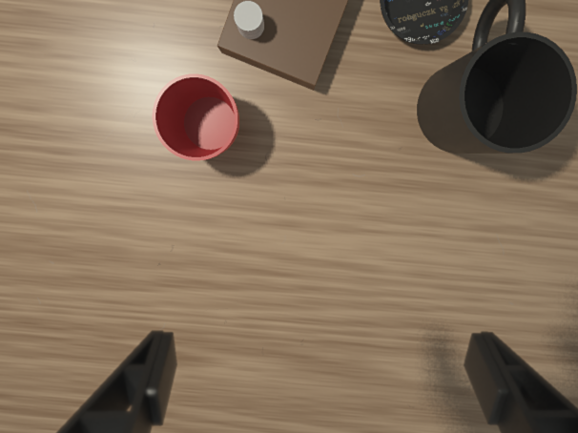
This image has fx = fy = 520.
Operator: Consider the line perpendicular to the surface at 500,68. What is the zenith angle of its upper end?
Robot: roughly 90 deg
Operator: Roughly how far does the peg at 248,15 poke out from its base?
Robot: roughly 25 millimetres
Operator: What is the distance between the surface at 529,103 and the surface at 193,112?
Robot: roughly 242 millimetres
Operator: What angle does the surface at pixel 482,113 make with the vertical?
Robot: roughly 90 deg
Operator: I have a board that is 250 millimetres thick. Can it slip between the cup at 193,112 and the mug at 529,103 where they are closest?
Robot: no
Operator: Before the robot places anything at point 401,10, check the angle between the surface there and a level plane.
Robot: roughly 0 deg
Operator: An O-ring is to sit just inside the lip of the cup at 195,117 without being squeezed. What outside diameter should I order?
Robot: roughly 51 millimetres
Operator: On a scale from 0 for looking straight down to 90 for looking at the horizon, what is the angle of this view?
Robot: roughly 7 deg
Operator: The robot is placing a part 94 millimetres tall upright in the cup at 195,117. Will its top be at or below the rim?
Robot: no
